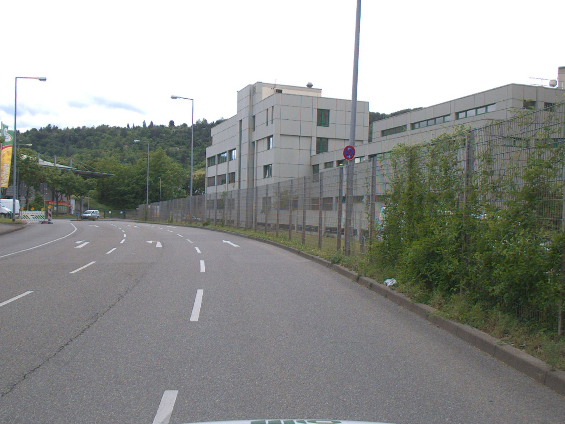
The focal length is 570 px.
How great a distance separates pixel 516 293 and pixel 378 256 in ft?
20.1

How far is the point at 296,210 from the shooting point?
911 inches

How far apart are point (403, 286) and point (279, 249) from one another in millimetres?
12258

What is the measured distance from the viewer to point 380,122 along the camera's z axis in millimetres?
67439

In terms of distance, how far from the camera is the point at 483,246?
8.06 meters

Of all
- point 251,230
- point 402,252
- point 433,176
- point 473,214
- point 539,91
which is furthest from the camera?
point 539,91

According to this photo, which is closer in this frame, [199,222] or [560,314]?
[560,314]

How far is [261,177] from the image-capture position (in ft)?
253

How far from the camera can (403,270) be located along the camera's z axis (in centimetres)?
1024

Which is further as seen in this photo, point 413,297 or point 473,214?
point 413,297

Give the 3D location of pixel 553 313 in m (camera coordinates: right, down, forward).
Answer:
(2.97, 1.06, 6.34)

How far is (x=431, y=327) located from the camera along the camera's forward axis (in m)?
7.71

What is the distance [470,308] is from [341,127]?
68798 millimetres

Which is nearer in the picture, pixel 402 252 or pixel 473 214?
pixel 473 214

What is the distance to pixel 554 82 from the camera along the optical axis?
186 feet

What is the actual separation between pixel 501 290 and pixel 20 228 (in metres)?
38.8

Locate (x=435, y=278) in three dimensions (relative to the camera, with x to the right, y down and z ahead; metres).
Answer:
(2.49, 1.04, 9.36)

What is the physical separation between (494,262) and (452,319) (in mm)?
950

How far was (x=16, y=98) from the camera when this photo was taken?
148ft

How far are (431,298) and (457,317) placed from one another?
4.40 ft

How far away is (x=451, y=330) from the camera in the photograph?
24.4 ft

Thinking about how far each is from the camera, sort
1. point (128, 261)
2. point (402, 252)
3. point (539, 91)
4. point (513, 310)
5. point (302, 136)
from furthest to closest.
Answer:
point (302, 136) > point (539, 91) > point (128, 261) > point (402, 252) > point (513, 310)

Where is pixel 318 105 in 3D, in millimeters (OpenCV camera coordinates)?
(4631, -13231, 74092)
